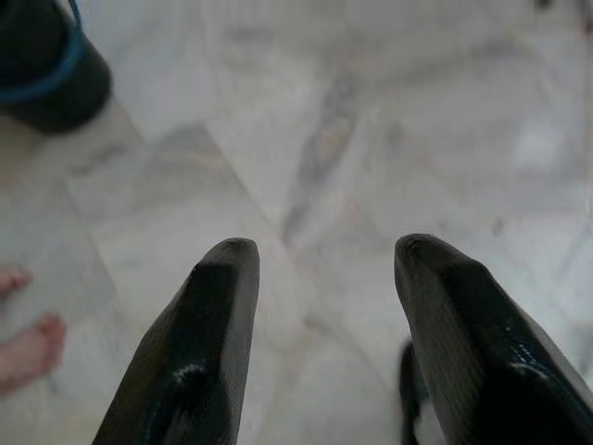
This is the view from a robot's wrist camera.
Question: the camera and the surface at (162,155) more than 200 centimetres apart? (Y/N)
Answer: N

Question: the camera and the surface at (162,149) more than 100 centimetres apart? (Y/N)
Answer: N

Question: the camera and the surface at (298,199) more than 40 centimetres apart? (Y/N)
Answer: Y

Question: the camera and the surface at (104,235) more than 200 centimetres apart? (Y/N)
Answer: N

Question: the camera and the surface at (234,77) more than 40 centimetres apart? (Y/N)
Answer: Y

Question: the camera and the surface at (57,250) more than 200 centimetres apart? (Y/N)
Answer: N

